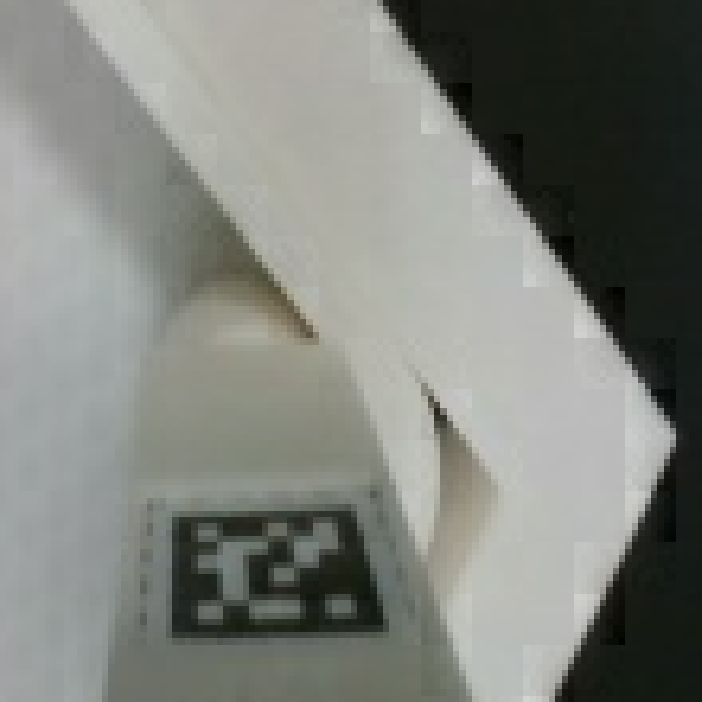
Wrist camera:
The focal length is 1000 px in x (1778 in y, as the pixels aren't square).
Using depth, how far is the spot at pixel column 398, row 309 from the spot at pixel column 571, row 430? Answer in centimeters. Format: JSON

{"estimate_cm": 2.9}

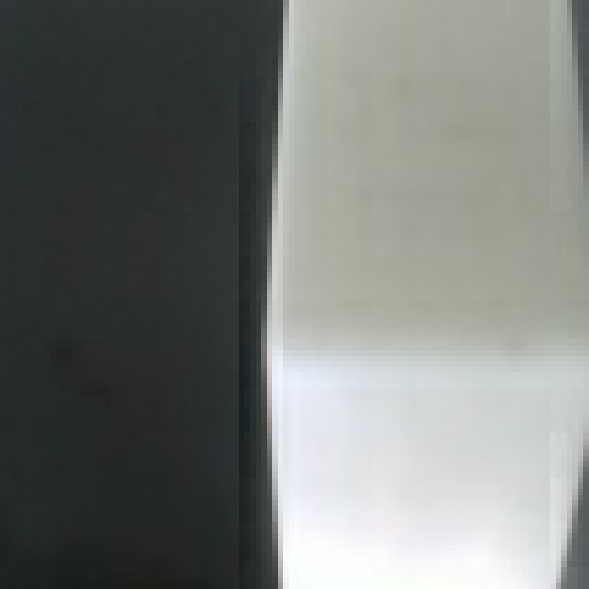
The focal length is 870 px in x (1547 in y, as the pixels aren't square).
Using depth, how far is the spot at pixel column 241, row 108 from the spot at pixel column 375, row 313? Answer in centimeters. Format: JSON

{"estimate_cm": 18.3}

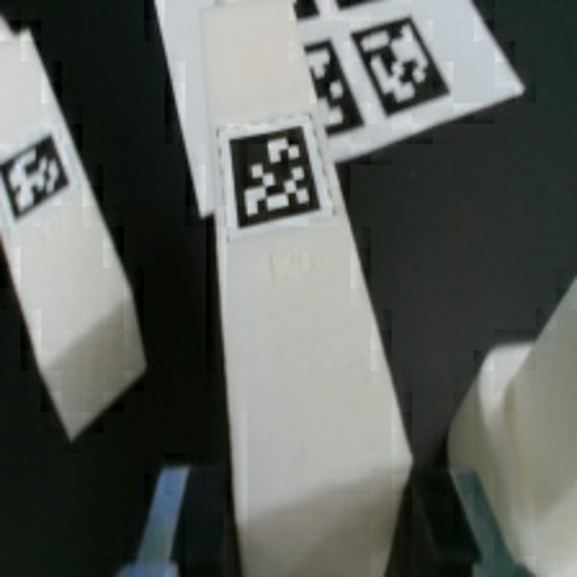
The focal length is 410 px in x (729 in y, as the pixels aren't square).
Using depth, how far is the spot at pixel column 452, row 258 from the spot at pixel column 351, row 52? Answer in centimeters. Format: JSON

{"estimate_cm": 9.9}

